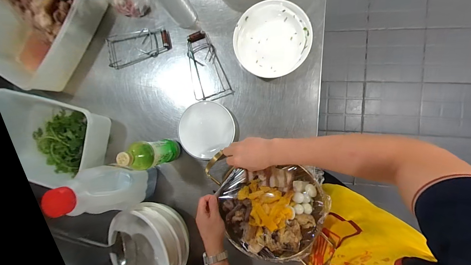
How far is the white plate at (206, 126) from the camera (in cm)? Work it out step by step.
Opposite edges: (206, 100), (206, 160)
Real span ≈ 16.8 cm
Span in pixels = 160 - 100 = 60 px
Focal length ≈ 220 px
Distance from the camera = focal length * real span / span in pixels = 220 * 16.8 / 60 = 61.6 cm
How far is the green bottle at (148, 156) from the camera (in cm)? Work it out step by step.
Opposite edges: (116, 157), (181, 152)
Real span ≈ 16.2 cm
Span in pixels = sqrt((181 - 116)^2 + (157 - 152)^2) = 65 px
Distance from the camera = focal length * real span / span in pixels = 220 * 16.2 / 65 = 54.8 cm
